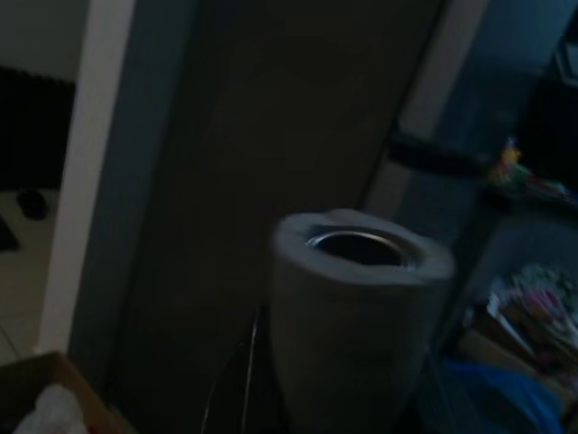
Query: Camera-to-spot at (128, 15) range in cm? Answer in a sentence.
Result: The camera is 81.4 cm from the spot at (128, 15).
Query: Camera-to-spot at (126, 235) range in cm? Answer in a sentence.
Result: The camera is 101.5 cm from the spot at (126, 235).
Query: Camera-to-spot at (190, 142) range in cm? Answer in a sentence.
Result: The camera is 91.1 cm from the spot at (190, 142).
